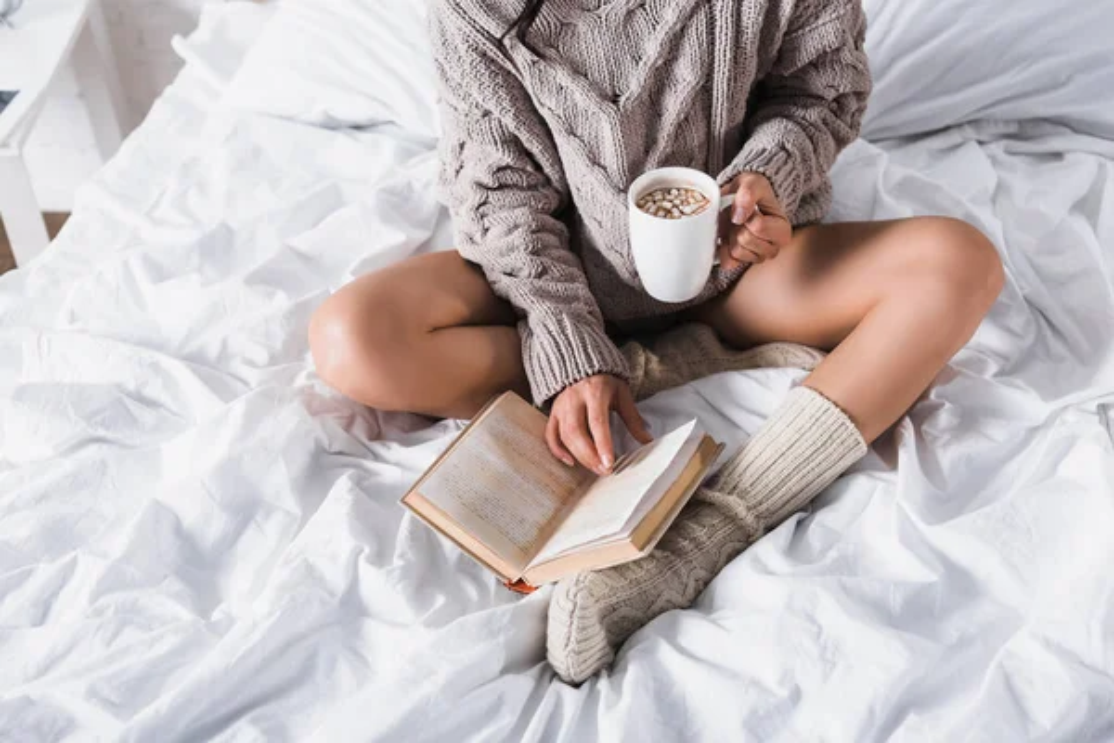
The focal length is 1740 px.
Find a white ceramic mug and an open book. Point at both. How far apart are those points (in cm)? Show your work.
White ceramic mug: at (674, 238), depth ~ 131.2 cm
Open book: at (552, 496), depth ~ 140.6 cm
Difference in the image plane ~ 22.2 cm
Depth difference = 140.6 - 131.2 = 9.4 cm
Distance = sqrt(difference in the image plane**2 + depth difference**2) = sqrt(22.2**2 + 9.4**2) = 24.1 cm
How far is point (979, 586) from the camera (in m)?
1.314
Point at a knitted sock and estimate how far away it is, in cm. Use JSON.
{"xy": [702, 532], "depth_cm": 137.7}
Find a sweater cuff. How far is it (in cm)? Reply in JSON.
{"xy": [565, 353], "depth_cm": 145.7}
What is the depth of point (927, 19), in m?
1.787
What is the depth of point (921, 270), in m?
1.456
